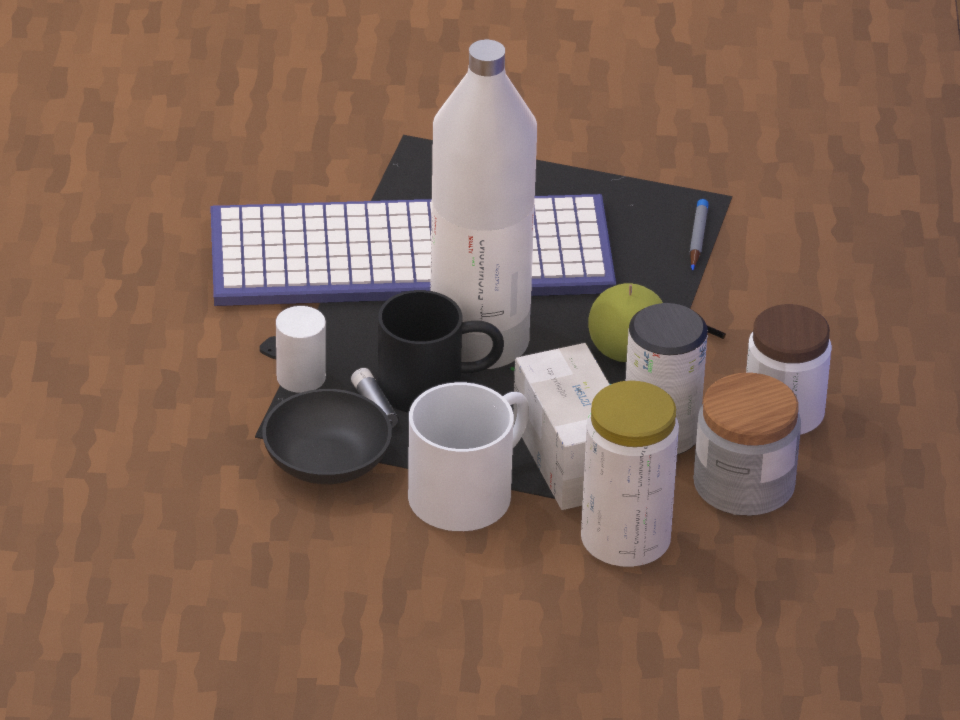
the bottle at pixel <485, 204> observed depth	327 cm
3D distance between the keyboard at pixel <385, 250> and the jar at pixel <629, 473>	45 cm
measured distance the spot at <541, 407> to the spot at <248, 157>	51 cm
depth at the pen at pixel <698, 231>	353 cm
